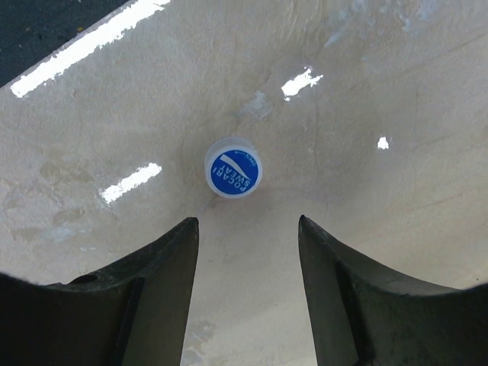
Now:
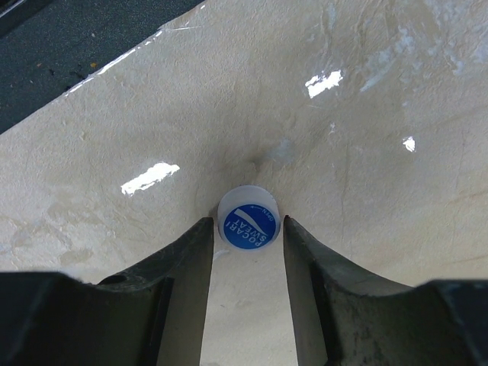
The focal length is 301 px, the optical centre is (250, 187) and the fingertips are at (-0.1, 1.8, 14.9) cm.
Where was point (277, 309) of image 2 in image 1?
[262, 261]
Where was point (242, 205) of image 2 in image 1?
[226, 151]
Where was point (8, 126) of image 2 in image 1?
out of view
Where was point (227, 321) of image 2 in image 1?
[215, 276]
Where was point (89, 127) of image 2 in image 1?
[79, 85]
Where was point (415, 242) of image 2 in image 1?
[383, 189]
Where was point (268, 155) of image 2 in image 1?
[246, 108]
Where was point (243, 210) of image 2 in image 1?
[228, 155]
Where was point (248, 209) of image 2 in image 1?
[233, 154]
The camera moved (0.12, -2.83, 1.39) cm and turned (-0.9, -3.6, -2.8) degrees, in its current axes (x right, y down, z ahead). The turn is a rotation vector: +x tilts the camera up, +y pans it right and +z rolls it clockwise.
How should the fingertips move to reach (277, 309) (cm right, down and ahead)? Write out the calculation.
Same point in image 1: (262, 261)
Lens distortion: small
Corrected for the turn = (262, 261) rotated by (0.9, 3.6, 2.8) degrees = (277, 257)
Parallax in y = 257 - 309 = -52 px
Pixels from centre = 257 - 187 = 70 px
Depth = (focal length · move down - pixels from centre · move ahead) / parallax = (301 · (-2.83) - 70 · 1.39) / (-52) = (-851.83 - 97.3) / (-52) = -949.13 / (-52) = 18.3 cm
Right of the camera = (x - centre x) · depth / focal length = (277 - 250) · 18.3 / 301 = 1.6 cm
Down from the camera = (y - centre y) · depth / focal length = (309 - 187) · 18.3 / 301 = 7.4 cm
From the fingertips = (right, down, depth) - fingertips = (1.6, 7.4, 18.3) - (-0.1, 1.8, 14.9) = (1.7, 5.6, 3.4) cm
Between the fingers? no
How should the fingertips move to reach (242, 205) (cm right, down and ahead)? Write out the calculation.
Same point in image 1: (226, 151)
Lens distortion: small
Corrected for the turn = (226, 151) rotated by (0.9, 3.6, 2.8) degrees = (247, 146)
Parallax in y = 146 - 205 = -59 px
Pixels from centre = 146 - 187 = -41 px
Depth = (focal length · move down - pixels from centre · move ahead) / parallax = (301 · (-2.83) - (-41) · 1.39) / (-59) = (-851.83 - (-56.99)) / (-59) = -794.84 / (-59) = 13.5 cm
Right of the camera = (x - centre x) · depth / focal length = (242 - 250) · 13.5 / 301 = -0.4 cm
Down from the camera = (y - centre y) · depth / focal length = (205 - 187) · 13.5 / 301 = 0.8 cm
From the fingertips = (right, down, depth) - fingertips = (-0.4, 0.8, 13.5) - (-0.1, 1.8, 14.9) = (-0.3, -1.0, -1.4) cm
Between the fingers? maybe
